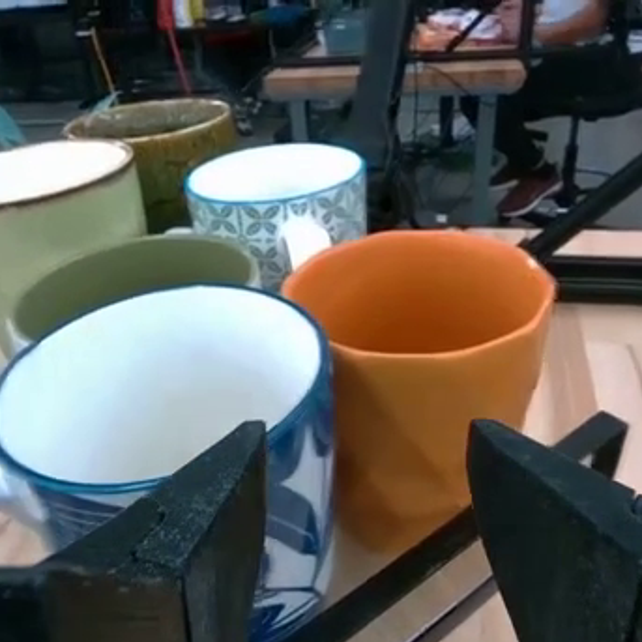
From the camera's view, does putting your hand on the right side of the orange mug at pixel (429, 300) and pushing move the orange mug at pixel (429, 300) toward the blue-flowered mug at pixel (266, 188)? Answer: yes
Working right-to-left across the frame, which of the blue-flowered mug at pixel (266, 188) and the orange mug at pixel (429, 300) gets handled last, the orange mug at pixel (429, 300) or the blue-flowered mug at pixel (266, 188)? Answer: the blue-flowered mug
If a printer prints this photo starting from its top edge, which of the mottled green-brown mug at pixel (180, 148) or the orange mug at pixel (429, 300) gets printed first? Answer: the mottled green-brown mug
